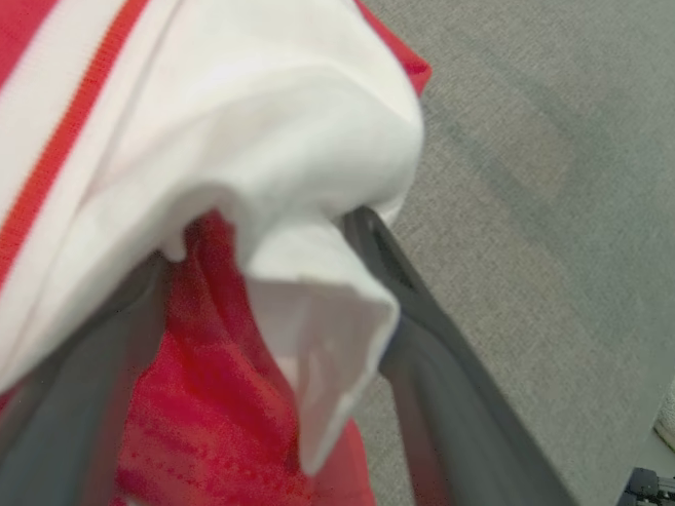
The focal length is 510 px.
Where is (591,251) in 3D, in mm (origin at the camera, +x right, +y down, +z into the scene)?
(103, -1, 226)

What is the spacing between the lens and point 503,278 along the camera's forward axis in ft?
0.652

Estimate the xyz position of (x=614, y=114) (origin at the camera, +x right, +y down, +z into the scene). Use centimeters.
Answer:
(13.6, -7.0, 26.5)

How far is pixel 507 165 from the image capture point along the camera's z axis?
0.710 feet

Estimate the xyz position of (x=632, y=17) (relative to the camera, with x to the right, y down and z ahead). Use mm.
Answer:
(172, -138, 306)

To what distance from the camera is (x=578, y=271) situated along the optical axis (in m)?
0.219

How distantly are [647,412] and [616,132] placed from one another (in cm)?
12.8

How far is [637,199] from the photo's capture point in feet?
0.833

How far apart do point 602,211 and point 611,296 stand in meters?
0.038

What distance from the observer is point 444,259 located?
0.188 metres

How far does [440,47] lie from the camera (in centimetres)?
21.6

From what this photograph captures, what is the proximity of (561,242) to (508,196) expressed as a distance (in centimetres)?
2.9

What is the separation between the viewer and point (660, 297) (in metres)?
0.242

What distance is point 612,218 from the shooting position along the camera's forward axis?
24.0 centimetres

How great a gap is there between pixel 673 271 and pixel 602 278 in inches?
2.02

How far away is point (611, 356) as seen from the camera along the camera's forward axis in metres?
0.218
